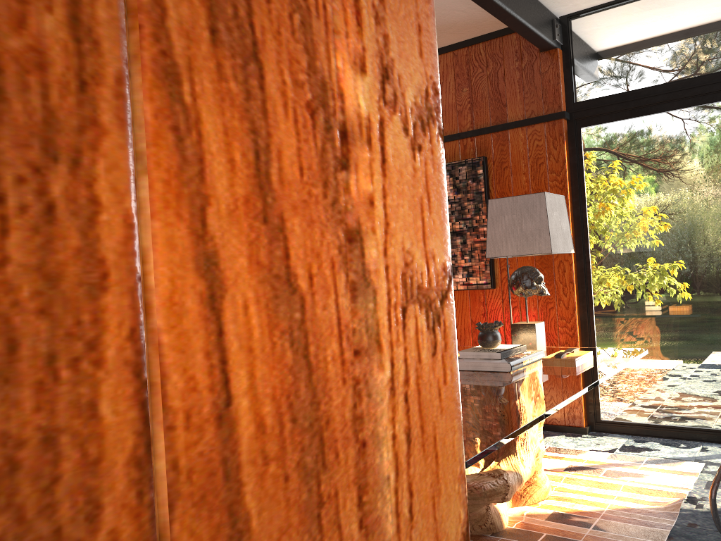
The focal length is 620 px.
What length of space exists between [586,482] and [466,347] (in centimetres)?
85

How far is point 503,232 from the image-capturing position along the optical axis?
113 inches

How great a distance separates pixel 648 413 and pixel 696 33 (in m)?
2.17

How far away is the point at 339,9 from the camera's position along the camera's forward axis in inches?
8.3

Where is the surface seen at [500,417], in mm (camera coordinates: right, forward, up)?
(385, 1712, -402)

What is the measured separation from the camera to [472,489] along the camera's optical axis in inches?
87.6

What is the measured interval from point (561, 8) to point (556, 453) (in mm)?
2609

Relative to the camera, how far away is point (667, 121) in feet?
11.7

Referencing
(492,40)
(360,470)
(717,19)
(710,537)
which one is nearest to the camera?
(360,470)

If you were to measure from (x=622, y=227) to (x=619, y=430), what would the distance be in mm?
1216

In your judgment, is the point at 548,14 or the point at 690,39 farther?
the point at 548,14

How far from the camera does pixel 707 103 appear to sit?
344cm

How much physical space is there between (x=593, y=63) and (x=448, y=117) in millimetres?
978

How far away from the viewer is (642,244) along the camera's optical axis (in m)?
3.66

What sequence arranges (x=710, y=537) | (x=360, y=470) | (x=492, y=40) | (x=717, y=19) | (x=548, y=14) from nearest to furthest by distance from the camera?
(x=360, y=470) < (x=710, y=537) < (x=717, y=19) < (x=548, y=14) < (x=492, y=40)

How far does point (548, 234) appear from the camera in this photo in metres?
2.75

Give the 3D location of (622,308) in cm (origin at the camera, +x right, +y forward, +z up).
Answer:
(157, 373, -23)

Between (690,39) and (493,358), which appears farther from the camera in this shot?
(690,39)

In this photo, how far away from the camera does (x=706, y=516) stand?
249cm

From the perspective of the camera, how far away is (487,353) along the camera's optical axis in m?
2.55

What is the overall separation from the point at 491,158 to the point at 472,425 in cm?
278

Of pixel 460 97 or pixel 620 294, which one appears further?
pixel 460 97

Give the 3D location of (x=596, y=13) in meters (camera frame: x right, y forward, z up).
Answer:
(1.43, 3.77, 1.55)
